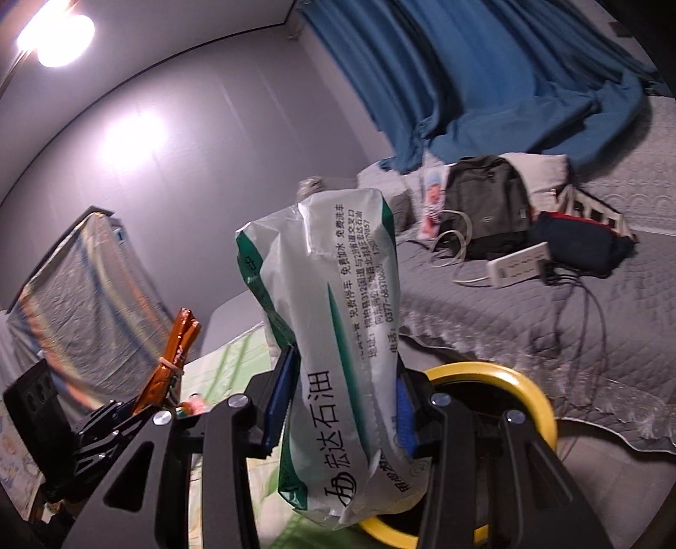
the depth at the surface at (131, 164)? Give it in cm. 150.5 centimetres.
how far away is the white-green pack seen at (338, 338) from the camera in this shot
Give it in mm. 99 millimetres.
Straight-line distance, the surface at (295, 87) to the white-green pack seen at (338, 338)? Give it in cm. 272.6 centimetres.
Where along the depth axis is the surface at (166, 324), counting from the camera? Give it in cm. 150.3 centimetres.
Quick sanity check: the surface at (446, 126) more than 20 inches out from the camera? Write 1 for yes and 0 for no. 1
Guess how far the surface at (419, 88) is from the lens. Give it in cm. 123.6 centimetres.
